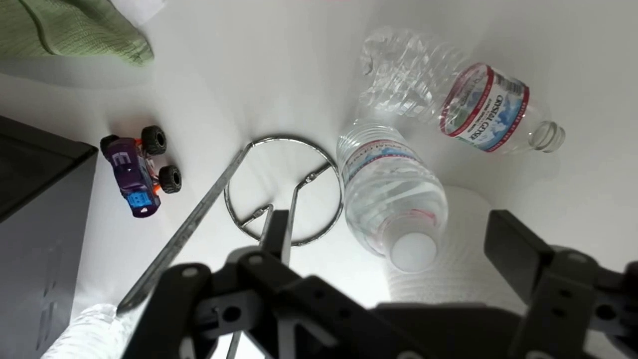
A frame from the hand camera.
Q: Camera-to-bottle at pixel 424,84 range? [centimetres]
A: 31.1 cm
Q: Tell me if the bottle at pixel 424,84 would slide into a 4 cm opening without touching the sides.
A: no
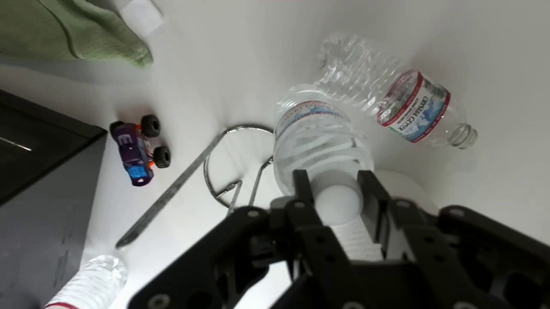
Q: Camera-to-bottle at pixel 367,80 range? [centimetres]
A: 33.9 cm
